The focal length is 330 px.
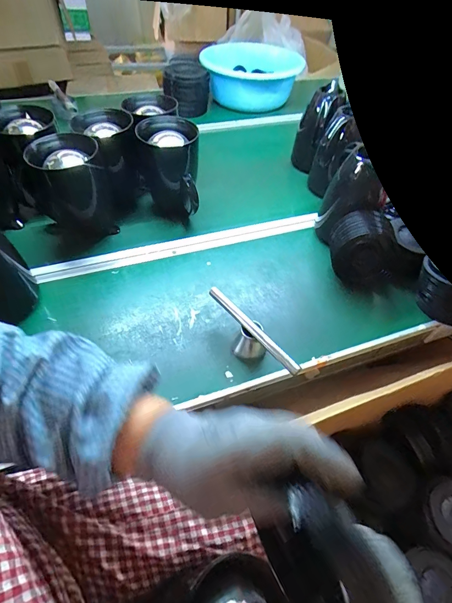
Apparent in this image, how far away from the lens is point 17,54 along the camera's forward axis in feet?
4.662

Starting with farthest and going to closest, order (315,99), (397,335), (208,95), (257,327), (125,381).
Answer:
(208,95) > (315,99) > (397,335) > (257,327) > (125,381)

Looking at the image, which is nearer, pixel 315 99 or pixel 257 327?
pixel 257 327

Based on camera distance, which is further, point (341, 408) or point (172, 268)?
point (172, 268)

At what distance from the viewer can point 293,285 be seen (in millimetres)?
697

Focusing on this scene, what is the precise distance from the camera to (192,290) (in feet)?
2.195

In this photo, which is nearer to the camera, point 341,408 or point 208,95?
point 341,408

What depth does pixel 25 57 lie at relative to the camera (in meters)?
1.466

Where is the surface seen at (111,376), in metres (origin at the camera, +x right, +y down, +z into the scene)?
(-0.093, 0.061, 0.272)

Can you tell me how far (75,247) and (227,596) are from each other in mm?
769

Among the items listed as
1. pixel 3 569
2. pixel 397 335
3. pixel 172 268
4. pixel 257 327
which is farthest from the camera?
pixel 172 268

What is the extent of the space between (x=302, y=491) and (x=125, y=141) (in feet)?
2.356

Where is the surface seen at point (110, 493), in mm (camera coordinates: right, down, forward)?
(-122, 202, 349)

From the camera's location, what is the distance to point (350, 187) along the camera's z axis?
0.688 meters

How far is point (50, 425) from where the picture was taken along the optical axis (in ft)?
0.861

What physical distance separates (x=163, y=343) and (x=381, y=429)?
0.507 metres

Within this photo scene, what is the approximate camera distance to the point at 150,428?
25.2 centimetres

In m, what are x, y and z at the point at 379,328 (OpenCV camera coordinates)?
(0.299, 0.052, 0.646)

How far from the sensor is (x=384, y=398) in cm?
60.0

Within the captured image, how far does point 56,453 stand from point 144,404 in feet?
0.234

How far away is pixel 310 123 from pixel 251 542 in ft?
3.179

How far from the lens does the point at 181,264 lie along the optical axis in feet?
2.329

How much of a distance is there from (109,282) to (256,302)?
0.299 m
